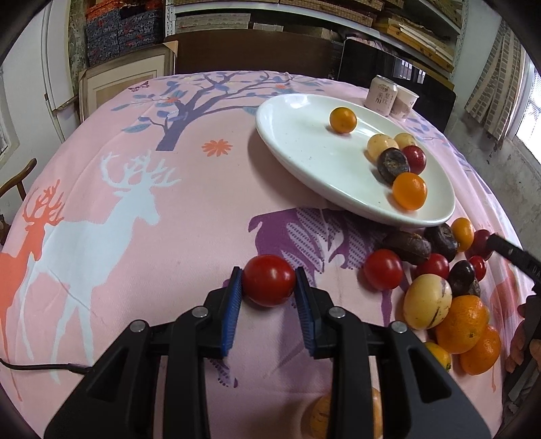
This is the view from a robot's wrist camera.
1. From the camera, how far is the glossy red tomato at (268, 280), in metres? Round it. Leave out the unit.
0.11
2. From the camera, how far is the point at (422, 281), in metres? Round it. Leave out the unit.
0.11
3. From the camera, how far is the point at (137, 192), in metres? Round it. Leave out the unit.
0.16
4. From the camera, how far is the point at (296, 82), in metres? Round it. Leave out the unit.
0.42
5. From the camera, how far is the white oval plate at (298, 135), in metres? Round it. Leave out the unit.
0.23
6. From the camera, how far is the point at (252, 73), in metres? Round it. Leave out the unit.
0.43
